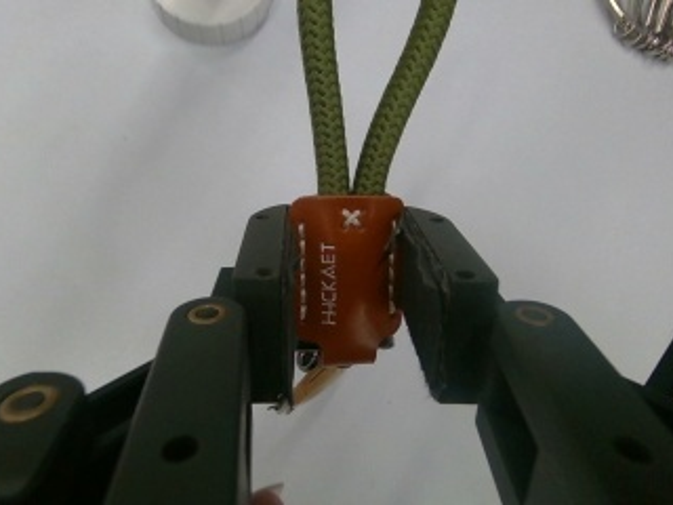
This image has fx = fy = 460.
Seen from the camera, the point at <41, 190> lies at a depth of 8 inches.
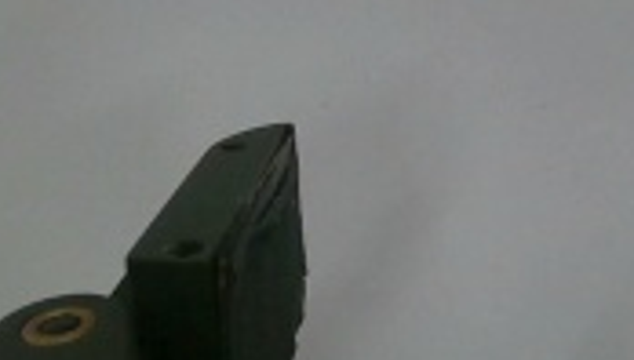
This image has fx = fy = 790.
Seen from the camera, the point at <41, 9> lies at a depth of 7 inches.
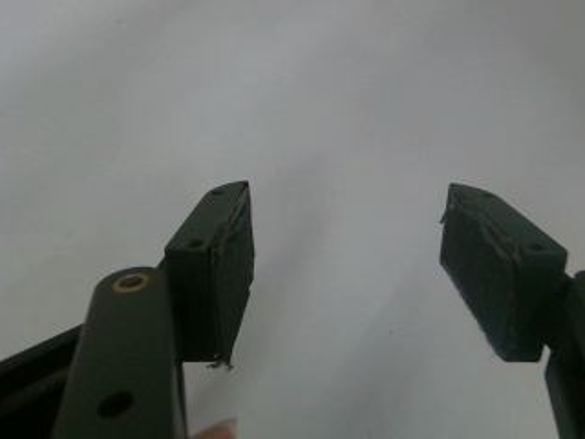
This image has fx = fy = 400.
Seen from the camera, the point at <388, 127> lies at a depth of 7 inches.
